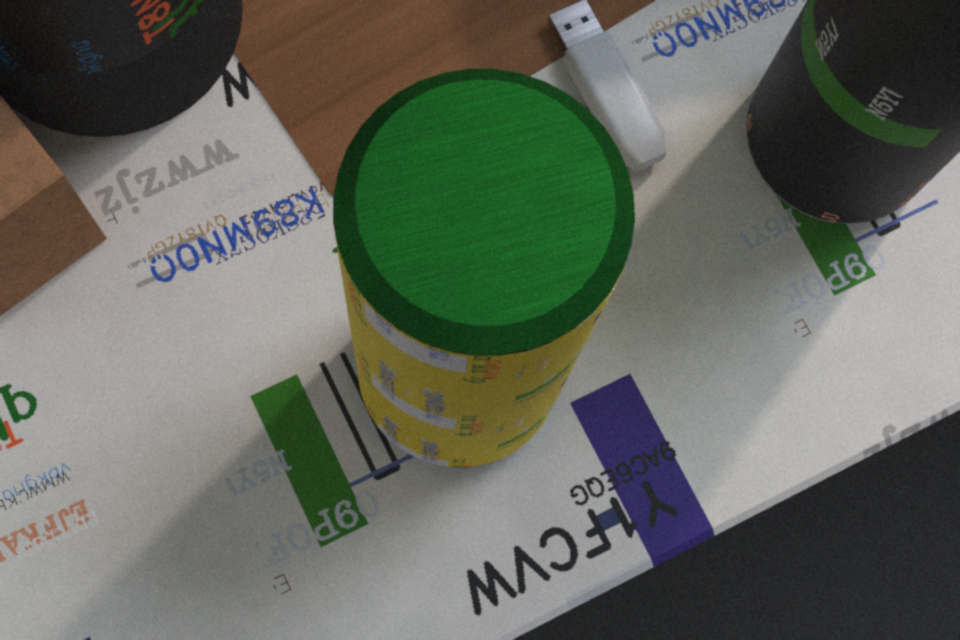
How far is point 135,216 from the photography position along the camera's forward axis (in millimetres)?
375

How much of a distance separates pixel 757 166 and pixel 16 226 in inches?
7.66

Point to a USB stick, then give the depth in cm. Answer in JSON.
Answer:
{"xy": [609, 85], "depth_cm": 38.0}

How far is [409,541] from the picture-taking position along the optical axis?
356 mm

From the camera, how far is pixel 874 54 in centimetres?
29.8

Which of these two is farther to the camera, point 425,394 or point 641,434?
point 641,434

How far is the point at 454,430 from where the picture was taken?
30.6cm

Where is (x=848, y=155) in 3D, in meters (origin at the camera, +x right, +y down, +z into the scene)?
(0.090, -0.040, 0.339)

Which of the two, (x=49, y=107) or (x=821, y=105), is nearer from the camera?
(x=821, y=105)

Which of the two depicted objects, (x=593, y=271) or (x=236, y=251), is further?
(x=236, y=251)

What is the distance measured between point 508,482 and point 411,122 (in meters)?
0.143

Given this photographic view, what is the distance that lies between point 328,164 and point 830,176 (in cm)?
13.4

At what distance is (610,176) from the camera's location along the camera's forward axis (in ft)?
0.791

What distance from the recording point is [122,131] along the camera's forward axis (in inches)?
14.85

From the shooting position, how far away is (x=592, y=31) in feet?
1.270

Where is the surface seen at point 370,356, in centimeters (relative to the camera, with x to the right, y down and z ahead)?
(-2.2, 0.7, 28.1)

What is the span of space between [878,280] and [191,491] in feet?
0.634

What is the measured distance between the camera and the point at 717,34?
0.397 m
